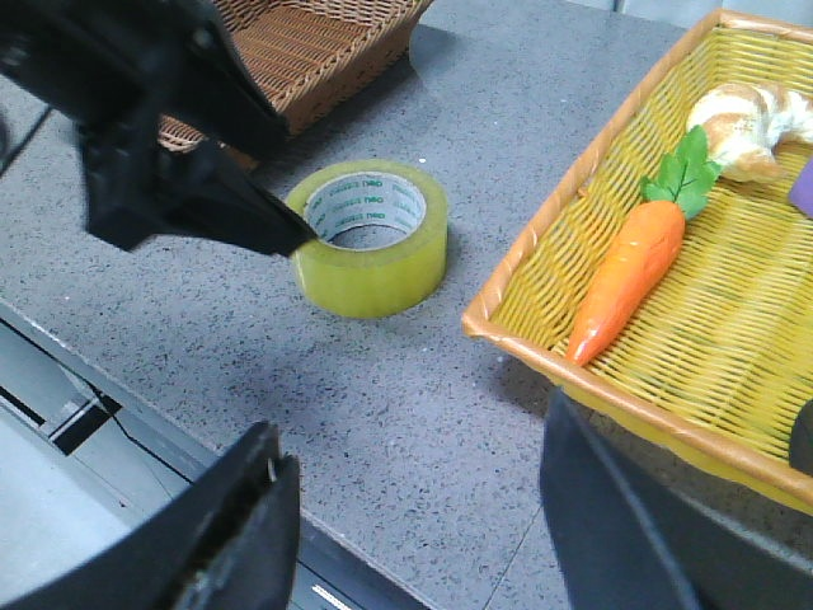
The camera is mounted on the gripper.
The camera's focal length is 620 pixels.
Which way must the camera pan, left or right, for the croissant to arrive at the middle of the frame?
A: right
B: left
A
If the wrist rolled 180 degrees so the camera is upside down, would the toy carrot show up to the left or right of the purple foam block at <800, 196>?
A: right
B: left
A
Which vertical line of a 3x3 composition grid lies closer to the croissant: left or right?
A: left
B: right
B
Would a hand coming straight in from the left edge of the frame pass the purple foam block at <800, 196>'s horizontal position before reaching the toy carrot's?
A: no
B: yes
A
